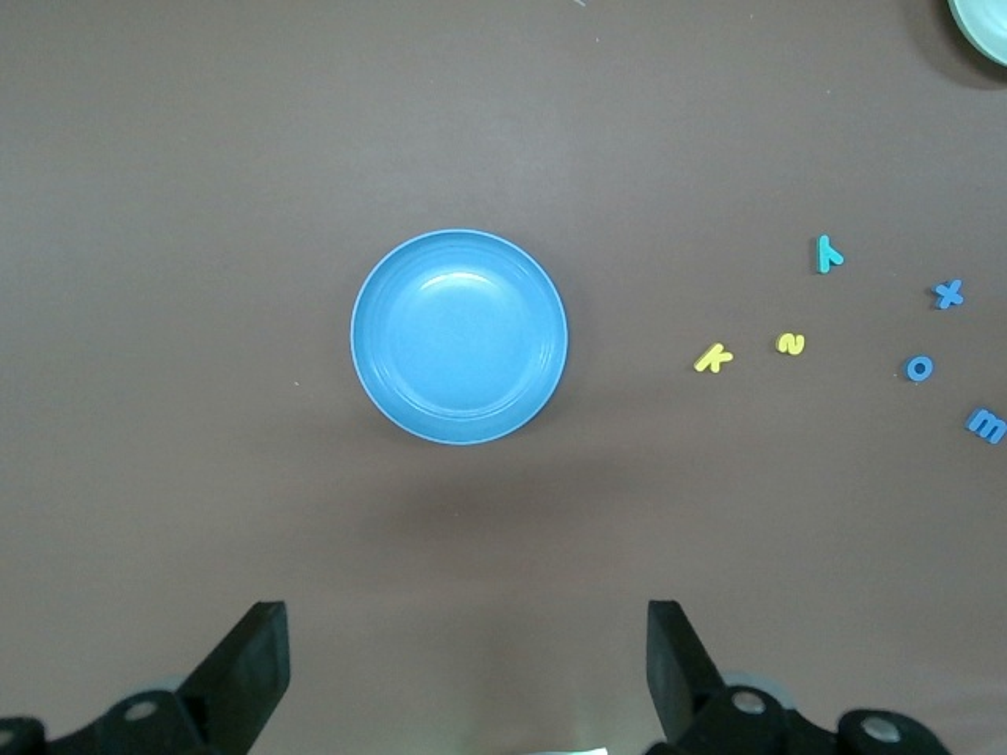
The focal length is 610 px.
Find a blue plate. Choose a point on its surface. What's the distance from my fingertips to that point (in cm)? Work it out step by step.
Where the fingertips would meet: at (470, 614), depth ≈ 16.4 cm
Blue plate: at (460, 321), depth ≈ 57.0 cm
Forward = object depth − fingertip depth = 57.0 − 16.4 = 40.6 cm
Right of the fingertips ≈ -3.5 cm
Down from the fingertips ≈ -12.1 cm
Straight-line distance = √(forward² + right² + down²) = √(40.6² + (-3.5)² + (-12.1)²) = 42.5 cm
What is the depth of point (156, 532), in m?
0.611
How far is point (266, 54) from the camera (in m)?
0.530
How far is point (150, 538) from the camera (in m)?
0.612
